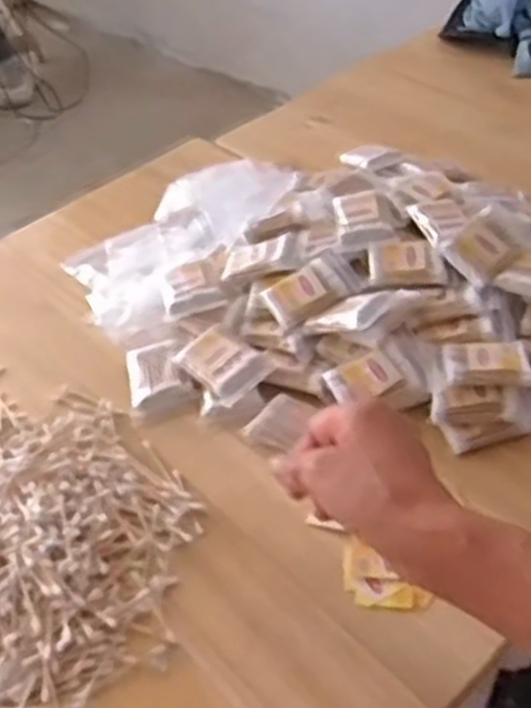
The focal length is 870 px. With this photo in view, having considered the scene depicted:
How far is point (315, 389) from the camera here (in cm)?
82.0

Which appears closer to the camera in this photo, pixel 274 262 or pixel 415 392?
pixel 415 392

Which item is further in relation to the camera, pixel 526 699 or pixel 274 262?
pixel 274 262

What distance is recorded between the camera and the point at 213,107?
7.366 feet

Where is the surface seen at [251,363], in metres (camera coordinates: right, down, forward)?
(-0.013, 0.008, 0.832)

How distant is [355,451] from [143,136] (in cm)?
195.6

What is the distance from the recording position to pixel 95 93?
2376 millimetres

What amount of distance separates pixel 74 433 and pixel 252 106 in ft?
5.09

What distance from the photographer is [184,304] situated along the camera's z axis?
888mm

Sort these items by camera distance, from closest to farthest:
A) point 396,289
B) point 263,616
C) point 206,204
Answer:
point 263,616 → point 396,289 → point 206,204

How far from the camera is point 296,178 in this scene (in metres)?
1.06

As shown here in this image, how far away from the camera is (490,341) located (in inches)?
30.61

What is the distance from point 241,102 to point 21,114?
24.66 inches

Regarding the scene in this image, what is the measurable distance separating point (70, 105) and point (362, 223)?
5.600ft

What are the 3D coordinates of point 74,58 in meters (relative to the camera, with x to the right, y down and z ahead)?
(-0.548, -0.842, 2.417)

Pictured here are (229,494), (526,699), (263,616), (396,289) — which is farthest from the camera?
(396,289)

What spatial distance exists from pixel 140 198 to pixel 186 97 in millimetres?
1289

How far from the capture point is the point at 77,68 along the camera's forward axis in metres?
2.41

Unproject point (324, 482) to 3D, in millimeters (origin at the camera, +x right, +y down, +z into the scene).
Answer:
(30, 64, 455)

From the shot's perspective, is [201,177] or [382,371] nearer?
[382,371]

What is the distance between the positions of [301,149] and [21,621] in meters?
0.73

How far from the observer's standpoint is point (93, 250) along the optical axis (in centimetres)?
105.5

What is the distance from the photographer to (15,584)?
70.5 cm
